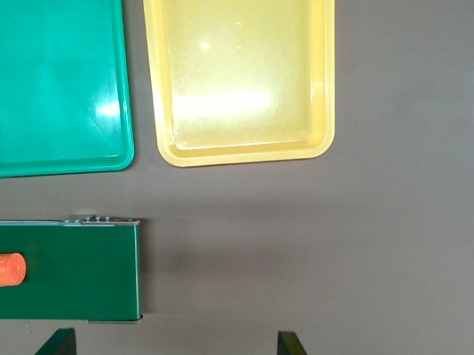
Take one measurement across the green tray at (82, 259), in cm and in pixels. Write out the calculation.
Actual size ≈ 15.1 cm
Edge pixels: (28, 222), (28, 318)
Size in the image = 318 - 222 = 96 px
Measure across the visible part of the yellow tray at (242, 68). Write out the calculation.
Actual size ≈ 26.7 cm
Edge pixels: (152, 83), (333, 83)
Size in the image = 333 - 152 = 181 px
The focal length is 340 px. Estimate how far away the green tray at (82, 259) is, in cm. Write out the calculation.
Depth = focal length · actual size / size in the image = 340 · 15.1 / 96 = 53.5 cm
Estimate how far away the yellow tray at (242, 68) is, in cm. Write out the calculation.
Depth = focal length · actual size / size in the image = 340 · 26.7 / 181 = 50.2 cm
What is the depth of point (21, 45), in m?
0.514
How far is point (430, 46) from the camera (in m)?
0.509
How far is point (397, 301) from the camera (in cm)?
58.6
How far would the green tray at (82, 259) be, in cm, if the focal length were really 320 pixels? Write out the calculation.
Depth = focal length · actual size / size in the image = 320 · 15.1 / 96 = 50.3 cm
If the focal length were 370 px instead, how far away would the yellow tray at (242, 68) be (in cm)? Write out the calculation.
Depth = focal length · actual size / size in the image = 370 · 26.7 / 181 = 54.6 cm
